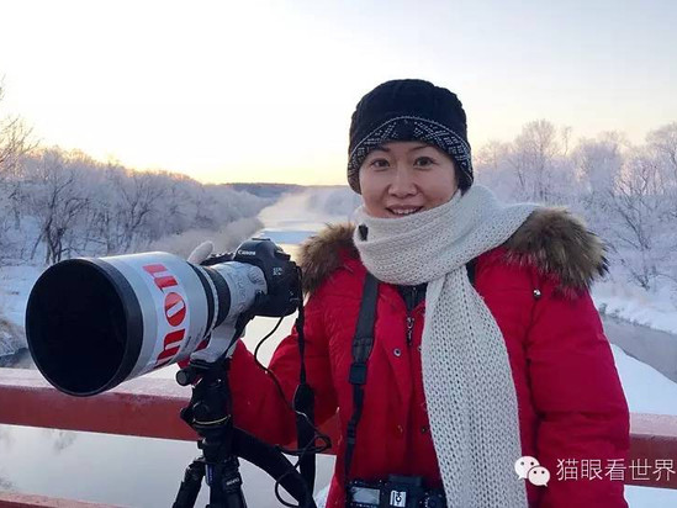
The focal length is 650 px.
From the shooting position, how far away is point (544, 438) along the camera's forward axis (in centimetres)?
103

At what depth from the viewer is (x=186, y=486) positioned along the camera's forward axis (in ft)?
3.46

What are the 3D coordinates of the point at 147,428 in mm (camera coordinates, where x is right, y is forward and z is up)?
(-462, 1564, -422)

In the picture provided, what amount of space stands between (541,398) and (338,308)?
15.4 inches

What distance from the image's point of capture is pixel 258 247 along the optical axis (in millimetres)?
1118

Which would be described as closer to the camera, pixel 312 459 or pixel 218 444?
pixel 218 444

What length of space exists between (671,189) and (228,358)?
844 inches

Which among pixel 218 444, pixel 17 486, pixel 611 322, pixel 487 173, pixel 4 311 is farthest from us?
pixel 487 173

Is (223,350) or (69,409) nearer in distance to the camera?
(223,350)

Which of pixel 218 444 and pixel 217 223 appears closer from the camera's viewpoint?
pixel 218 444

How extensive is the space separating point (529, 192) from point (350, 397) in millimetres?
22531

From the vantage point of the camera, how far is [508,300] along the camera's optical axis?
108cm

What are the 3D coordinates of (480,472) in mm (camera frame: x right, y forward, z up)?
(226, 1040, -349)

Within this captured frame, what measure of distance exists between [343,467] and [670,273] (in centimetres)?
1909

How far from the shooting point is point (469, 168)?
3.93 feet

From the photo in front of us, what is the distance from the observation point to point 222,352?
1044 mm

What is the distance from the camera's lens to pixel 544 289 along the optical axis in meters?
1.06

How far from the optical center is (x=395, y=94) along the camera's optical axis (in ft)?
3.89

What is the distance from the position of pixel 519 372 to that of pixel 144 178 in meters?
24.3

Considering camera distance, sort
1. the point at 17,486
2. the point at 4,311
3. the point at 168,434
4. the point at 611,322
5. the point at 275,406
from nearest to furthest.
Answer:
1. the point at 275,406
2. the point at 168,434
3. the point at 17,486
4. the point at 4,311
5. the point at 611,322

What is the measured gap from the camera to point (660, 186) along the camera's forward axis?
2011 cm

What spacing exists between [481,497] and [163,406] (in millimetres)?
823

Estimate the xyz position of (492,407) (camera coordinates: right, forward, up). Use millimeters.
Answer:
(244, 1034, -244)
